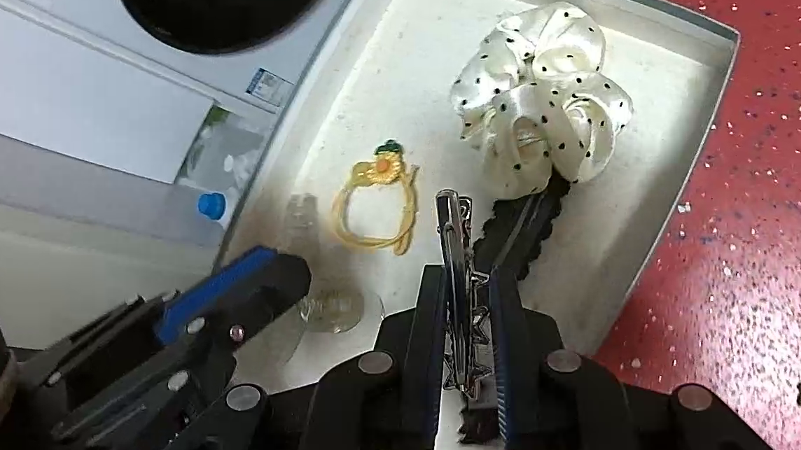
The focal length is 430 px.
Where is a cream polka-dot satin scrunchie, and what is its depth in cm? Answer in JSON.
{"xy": [536, 103], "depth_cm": 15.8}
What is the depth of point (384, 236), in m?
0.223
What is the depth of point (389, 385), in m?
0.074
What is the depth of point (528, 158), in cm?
16.1
